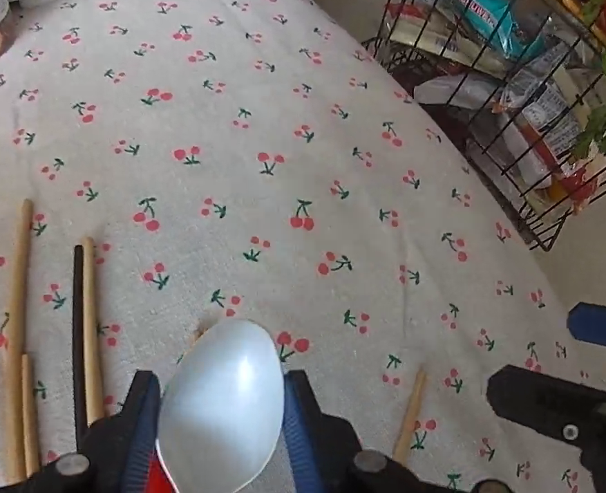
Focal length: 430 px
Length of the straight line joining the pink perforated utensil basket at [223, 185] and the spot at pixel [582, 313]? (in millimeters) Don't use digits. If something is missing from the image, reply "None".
None
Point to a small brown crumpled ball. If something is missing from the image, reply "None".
None
I need to know: is the spot at pixel [191, 149] over 90 millimetres from the camera?
Yep.
Which is the more distant of the spot at pixel [81, 413] and the spot at pixel [335, 338]?
The spot at pixel [335, 338].
Compare the depth of the white plastic spoon and the spot at pixel [61, 249]. Which is farther? If something is missing from the image, reply "None".
The spot at pixel [61, 249].
